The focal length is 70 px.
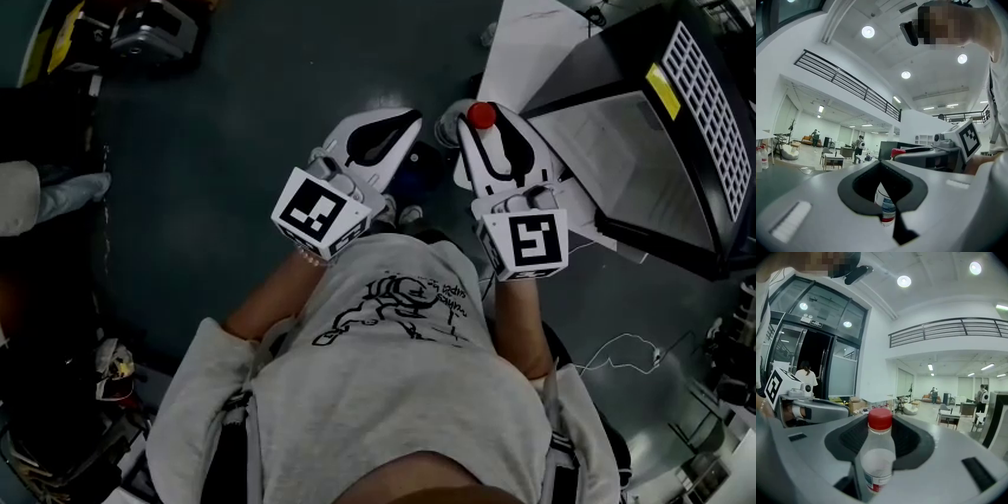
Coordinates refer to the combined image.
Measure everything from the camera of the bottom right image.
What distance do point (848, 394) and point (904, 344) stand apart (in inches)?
107.97

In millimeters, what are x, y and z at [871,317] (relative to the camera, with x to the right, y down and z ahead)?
(-426, -2475, 2536)

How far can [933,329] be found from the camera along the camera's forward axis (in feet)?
7.035

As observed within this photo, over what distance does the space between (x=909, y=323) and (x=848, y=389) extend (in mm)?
3680

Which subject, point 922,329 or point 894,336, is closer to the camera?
point 922,329

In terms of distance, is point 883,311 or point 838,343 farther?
point 883,311

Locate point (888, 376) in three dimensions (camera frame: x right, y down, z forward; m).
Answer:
(0.289, -0.080, 3.455)

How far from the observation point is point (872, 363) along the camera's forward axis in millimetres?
2678

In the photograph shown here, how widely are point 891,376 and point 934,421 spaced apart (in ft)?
9.533

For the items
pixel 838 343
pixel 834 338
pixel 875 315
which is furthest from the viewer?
pixel 875 315

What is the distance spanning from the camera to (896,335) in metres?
3.175

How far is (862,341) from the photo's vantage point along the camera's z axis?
8.202 ft

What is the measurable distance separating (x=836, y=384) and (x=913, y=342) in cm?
296.7

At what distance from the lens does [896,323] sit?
330.2 cm

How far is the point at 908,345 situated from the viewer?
2.595 meters

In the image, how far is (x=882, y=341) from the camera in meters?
3.055

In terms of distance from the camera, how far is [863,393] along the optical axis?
2406mm

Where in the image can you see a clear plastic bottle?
(876, 464)
